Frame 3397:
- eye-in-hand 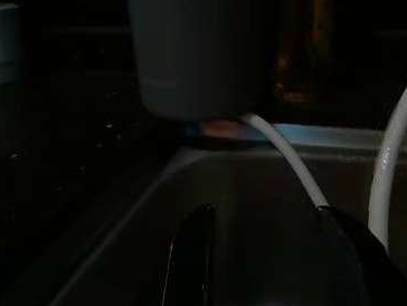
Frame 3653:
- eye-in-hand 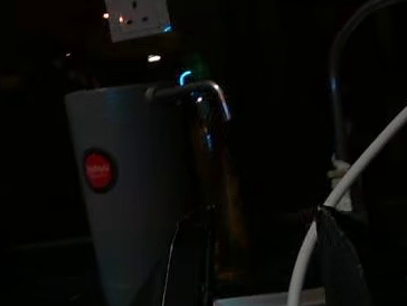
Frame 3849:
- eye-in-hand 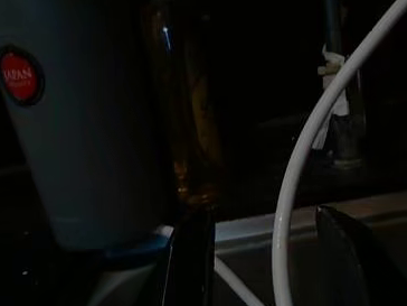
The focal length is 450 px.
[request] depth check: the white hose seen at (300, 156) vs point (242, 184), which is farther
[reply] point (242, 184)
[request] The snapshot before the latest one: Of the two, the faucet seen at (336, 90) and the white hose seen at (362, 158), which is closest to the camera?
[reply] white hose
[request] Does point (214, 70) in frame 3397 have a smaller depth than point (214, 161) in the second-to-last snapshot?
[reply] yep
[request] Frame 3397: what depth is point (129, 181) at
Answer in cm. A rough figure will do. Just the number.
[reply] 34
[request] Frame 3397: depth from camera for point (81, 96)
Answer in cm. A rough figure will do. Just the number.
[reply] 48
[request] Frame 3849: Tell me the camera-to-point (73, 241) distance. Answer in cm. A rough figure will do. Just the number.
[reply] 42
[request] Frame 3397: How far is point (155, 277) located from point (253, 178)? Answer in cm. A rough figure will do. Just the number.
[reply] 33
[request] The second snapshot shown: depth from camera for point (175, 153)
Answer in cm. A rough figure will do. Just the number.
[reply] 51
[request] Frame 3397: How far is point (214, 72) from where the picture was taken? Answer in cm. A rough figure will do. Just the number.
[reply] 38
